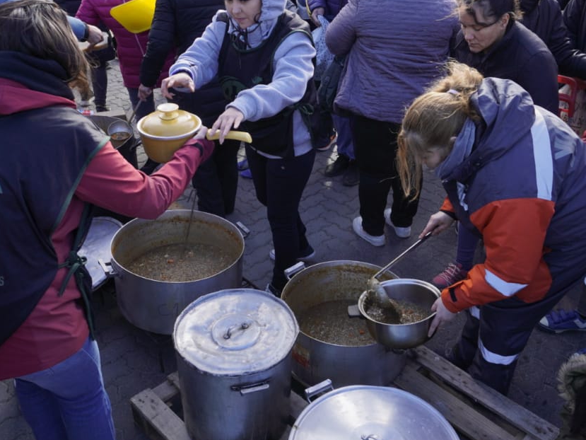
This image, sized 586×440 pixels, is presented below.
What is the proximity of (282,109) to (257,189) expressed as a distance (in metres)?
0.91

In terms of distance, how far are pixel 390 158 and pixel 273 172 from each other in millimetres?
1039

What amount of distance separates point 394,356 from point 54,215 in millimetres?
1700

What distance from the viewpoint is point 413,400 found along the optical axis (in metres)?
2.09

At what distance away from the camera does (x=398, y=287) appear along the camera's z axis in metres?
2.90

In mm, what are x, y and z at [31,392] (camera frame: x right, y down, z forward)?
(-982, 649, 2138)

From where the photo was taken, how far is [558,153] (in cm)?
220

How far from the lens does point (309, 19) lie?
5379 mm

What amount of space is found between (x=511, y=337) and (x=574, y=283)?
37 cm

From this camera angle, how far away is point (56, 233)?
1.80 m

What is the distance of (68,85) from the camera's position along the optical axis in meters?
1.85

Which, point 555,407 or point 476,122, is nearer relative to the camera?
point 476,122

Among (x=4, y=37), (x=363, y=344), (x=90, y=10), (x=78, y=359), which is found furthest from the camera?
(x=90, y=10)

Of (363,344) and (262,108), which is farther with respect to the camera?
(363,344)

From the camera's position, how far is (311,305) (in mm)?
3214

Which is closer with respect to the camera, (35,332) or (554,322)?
(35,332)

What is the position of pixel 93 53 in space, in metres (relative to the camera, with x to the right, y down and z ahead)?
(-1.90, -1.59, 5.36)

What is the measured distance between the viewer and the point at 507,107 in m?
2.10

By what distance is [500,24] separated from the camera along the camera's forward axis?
9.94 feet

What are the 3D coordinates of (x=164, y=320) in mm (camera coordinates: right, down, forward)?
(-669, 521, 2944)

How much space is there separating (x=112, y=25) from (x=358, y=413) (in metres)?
3.84

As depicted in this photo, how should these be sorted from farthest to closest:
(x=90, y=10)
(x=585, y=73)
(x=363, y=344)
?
(x=90, y=10) > (x=585, y=73) > (x=363, y=344)

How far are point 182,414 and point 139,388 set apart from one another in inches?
14.1
